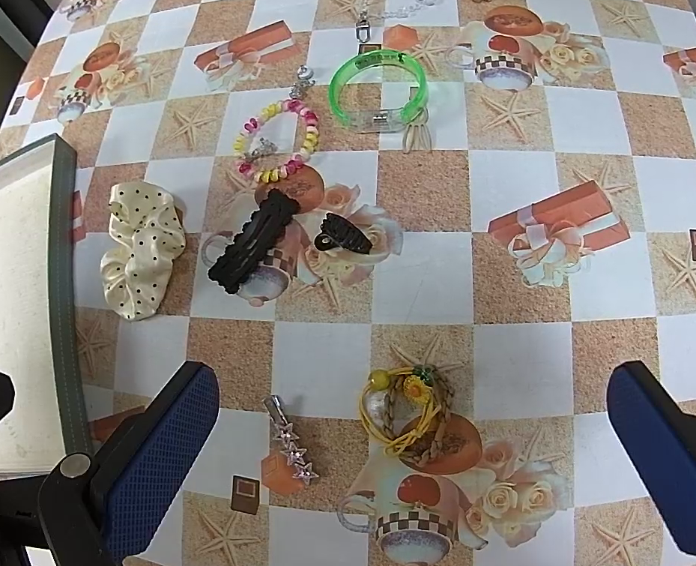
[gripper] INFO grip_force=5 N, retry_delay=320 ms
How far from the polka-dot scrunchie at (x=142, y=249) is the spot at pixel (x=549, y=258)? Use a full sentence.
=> The spot at pixel (x=549, y=258) and the polka-dot scrunchie at (x=142, y=249) sit about 27.8 cm from each other.
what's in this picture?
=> A gripper's view of hair accessories and bracelets laid out on a patterned tablecloth, with part of a tray at the left.
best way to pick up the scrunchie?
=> Pinch the fabric gently from both sides.
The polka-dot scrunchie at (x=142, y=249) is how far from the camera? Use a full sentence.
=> The estimated depth of the polka-dot scrunchie at (x=142, y=249) from the camera is 29.7 cm.
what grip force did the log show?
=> 5 N
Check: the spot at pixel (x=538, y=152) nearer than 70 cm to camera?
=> yep
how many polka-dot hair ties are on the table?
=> Just one.
